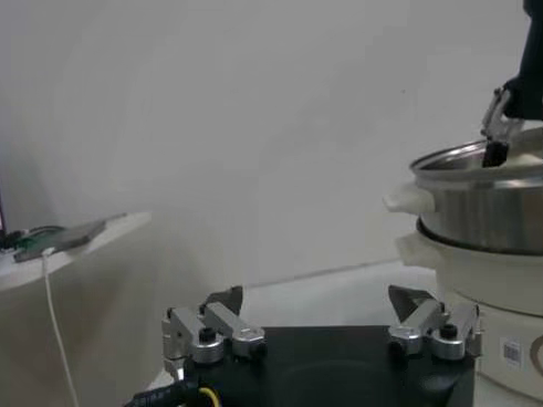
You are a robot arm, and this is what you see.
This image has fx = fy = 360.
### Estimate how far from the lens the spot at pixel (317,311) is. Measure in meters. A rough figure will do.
0.60m.

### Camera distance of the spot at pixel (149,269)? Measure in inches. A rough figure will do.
32in.

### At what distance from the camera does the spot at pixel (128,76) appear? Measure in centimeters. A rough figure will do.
75cm.

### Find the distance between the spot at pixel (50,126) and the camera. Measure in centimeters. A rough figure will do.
79cm.

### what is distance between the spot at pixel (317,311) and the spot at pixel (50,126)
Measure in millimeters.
666mm.

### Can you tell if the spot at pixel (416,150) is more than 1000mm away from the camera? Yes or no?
No.

